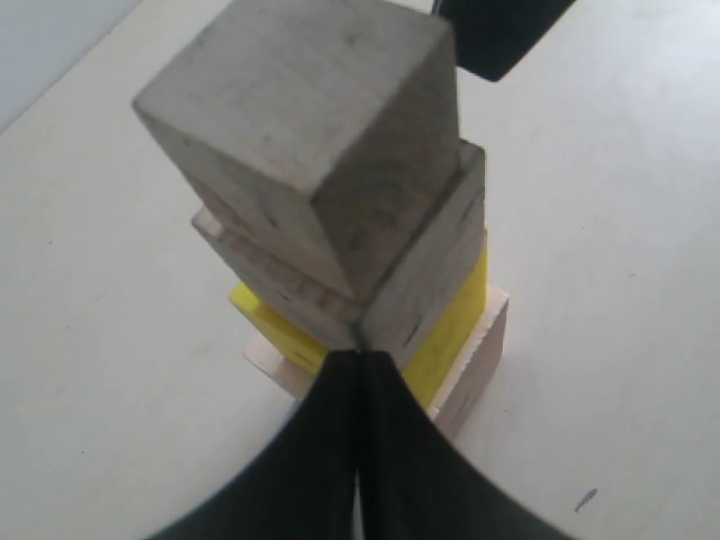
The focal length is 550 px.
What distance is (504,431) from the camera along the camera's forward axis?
0.886 ft

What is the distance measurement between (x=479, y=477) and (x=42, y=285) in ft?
1.198

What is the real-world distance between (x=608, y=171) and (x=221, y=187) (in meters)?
0.293

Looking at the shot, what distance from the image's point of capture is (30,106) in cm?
45.5

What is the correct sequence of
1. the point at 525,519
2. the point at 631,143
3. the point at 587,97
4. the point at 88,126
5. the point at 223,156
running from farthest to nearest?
the point at 88,126
the point at 587,97
the point at 631,143
the point at 223,156
the point at 525,519

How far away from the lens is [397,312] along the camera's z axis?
4.95 inches

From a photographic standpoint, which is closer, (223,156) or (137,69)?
(223,156)

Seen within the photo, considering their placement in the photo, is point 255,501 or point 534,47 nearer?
point 255,501

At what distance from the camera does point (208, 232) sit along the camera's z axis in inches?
4.96

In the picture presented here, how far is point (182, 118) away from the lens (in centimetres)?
8.6

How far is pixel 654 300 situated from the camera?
0.289 m

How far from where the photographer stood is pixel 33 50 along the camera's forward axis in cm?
44.0

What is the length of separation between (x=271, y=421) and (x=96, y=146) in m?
0.258

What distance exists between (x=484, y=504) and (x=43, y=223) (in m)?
0.403

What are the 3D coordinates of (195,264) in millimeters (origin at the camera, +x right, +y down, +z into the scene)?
(-102, 12, 350)

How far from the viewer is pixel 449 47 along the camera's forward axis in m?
0.090

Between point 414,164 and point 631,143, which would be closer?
point 414,164

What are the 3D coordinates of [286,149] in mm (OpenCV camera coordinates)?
(-10, -14, 80)

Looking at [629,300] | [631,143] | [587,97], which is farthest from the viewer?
[587,97]

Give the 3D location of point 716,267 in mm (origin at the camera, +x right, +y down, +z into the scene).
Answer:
(186, 11, 291)

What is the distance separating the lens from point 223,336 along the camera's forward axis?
0.322m

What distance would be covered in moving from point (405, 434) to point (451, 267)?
64 mm

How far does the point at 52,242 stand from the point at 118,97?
133 millimetres
